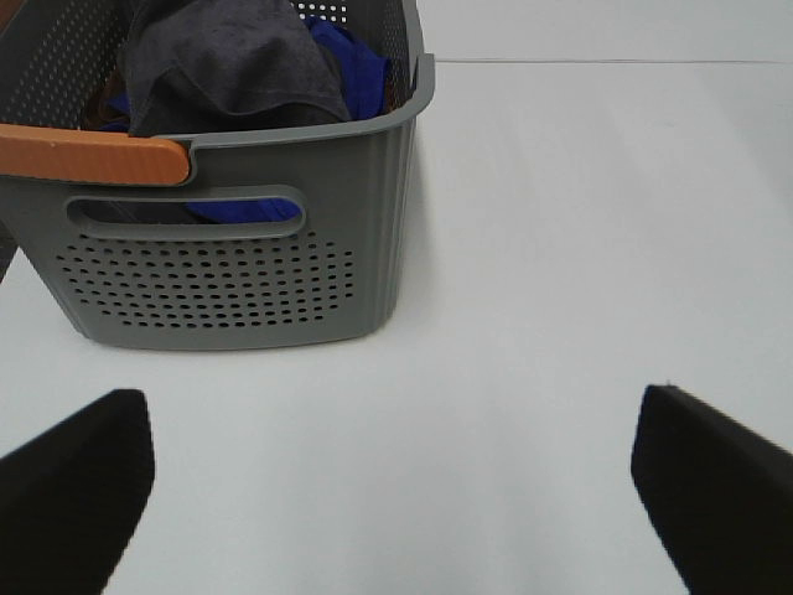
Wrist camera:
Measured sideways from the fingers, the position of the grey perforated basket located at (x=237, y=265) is 87 millimetres to the left.
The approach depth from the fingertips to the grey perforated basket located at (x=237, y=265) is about 231 millimetres.
